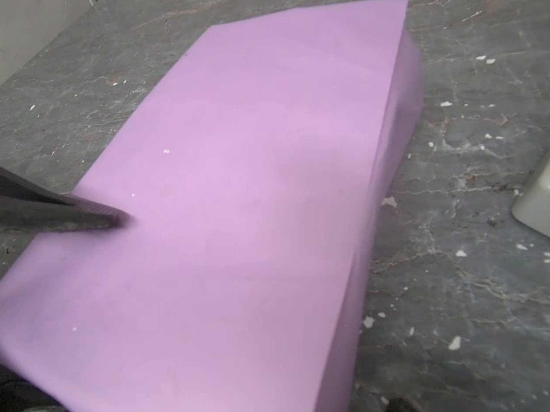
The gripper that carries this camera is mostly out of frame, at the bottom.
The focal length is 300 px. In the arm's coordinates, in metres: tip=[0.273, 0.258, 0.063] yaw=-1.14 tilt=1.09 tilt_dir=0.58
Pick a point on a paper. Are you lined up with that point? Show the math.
Paper: at (181, 323)
Going straight down, the gripper lands at: (241, 411)
Gap right in the picture ≈ -0.010 m
Gap up in the picture ≈ 0.018 m
Picture right, in the arm's axes = (cos(yaw), sin(yaw)) = (cos(-1.14), sin(-1.14)) = (0.418, -0.909)
Picture up, in the arm's axes = (-sin(yaw), cos(yaw)) = (0.909, 0.418)
Move = gap right × picture right + gap up × picture up = -0.010 × (0.418, -0.909) + 0.018 × (0.909, 0.418) = (0.012, 0.017) m
Goal = tip + move = (0.273, 0.258) + (0.012, 0.017) = (0.285, 0.275) m
Length of the move = √(0.012² + 0.017²) = 0.021 m
Lined up (within 0.02 m)? 0.021 ≥ 0.02, so no
